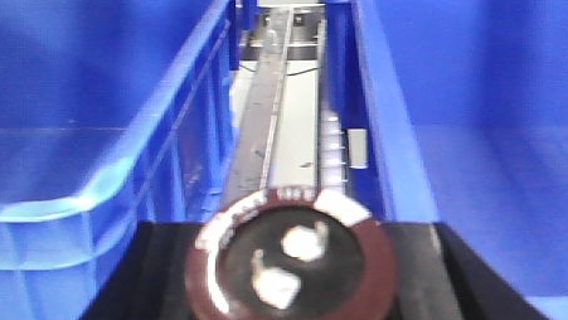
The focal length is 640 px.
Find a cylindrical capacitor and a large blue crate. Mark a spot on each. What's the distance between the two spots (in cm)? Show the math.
Cylindrical capacitor: pixel (292, 268), depth ≈ 9.0 cm
Large blue crate: pixel (62, 119), depth ≈ 69.8 cm
Offset in the image plane ≈ 24.9 cm
Depth offset = 69.8 − 9.0 = 60.8 cm
Total distance = √(offset in the image plane² + depth offset²) = √(24.9² + 60.8²) = 65.7 cm
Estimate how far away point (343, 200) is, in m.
0.100
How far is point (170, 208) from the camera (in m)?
0.400
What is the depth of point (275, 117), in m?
0.691
